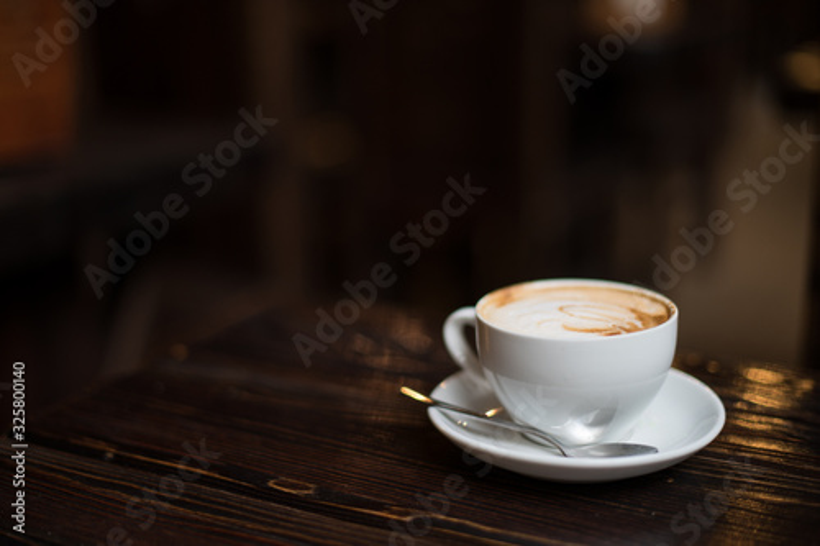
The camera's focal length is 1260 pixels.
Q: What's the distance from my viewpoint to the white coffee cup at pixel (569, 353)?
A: 59.6 cm
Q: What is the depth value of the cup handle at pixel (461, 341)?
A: 68.4 cm
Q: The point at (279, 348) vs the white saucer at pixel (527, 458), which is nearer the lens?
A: The white saucer at pixel (527, 458)
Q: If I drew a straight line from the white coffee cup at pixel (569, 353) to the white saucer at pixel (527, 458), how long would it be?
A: 5.4 cm
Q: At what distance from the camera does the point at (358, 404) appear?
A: 71.2 cm
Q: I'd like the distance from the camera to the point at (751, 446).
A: 64.4 cm
